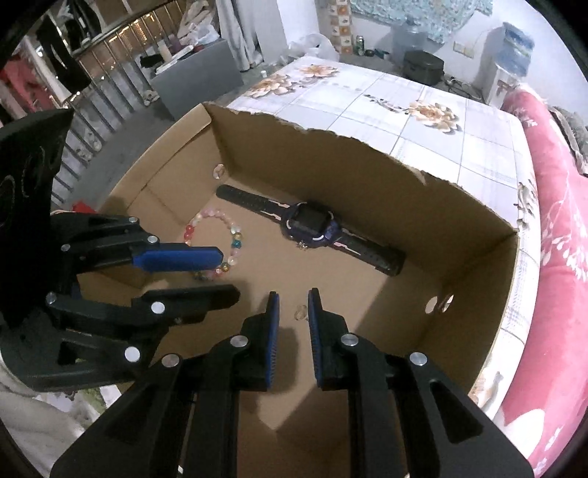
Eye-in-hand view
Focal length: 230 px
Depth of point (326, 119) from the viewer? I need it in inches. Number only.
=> 12.3
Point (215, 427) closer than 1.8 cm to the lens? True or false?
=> False
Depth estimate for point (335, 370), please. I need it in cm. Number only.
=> 6.8
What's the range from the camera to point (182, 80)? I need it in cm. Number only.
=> 102.6
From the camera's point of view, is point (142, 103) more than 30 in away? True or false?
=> True
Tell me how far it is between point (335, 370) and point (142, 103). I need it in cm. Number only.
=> 273.3
